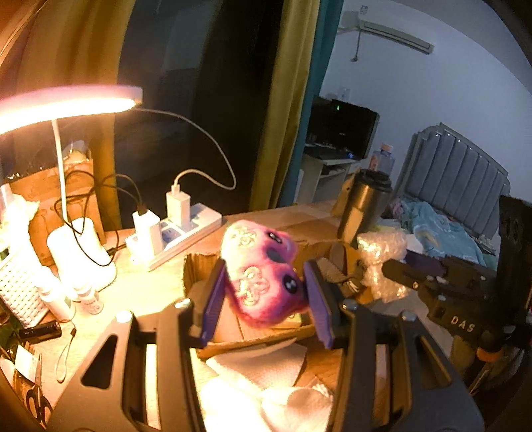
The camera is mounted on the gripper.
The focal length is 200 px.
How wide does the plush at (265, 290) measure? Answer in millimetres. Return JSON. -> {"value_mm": 36}
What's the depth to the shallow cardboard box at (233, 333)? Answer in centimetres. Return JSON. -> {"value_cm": 22.2}
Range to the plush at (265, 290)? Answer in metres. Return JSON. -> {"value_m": 0.097}
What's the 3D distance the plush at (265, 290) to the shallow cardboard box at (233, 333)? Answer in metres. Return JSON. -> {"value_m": 0.172}
